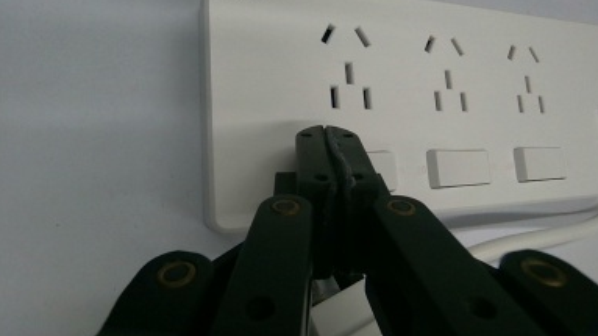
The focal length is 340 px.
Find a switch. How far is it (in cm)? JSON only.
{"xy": [458, 168], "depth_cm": 13.0}
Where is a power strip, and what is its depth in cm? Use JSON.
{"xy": [481, 94], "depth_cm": 14.0}
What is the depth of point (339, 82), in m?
0.121
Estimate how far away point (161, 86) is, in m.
0.126
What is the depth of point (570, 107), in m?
0.155
